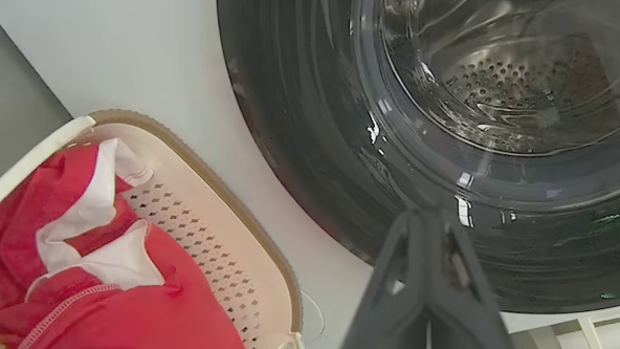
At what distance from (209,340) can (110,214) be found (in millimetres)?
130

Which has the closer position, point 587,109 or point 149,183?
point 587,109

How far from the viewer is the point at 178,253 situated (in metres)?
0.490

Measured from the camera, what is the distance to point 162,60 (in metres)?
0.461

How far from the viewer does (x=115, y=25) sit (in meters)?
0.460

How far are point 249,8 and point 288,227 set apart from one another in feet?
0.739

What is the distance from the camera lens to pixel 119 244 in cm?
47.3

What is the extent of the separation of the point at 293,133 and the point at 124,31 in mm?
171

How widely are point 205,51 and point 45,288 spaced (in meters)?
0.209

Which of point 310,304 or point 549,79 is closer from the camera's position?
point 549,79

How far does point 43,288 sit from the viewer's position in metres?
0.427

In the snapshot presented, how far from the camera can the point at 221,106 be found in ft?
1.525

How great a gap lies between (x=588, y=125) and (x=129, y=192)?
1.335 feet

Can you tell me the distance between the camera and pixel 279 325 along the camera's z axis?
1.735 ft

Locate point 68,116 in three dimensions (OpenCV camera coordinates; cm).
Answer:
(-22.5, -5.7, 55.1)

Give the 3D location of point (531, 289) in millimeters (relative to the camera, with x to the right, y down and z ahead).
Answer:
(186, 101, 413)

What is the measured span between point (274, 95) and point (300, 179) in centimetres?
7.2

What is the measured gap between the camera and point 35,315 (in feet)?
1.336

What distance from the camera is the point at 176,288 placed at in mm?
447

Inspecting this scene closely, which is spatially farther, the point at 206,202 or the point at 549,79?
the point at 206,202

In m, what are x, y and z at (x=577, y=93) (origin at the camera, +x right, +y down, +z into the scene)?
(0.210, -0.063, 0.367)
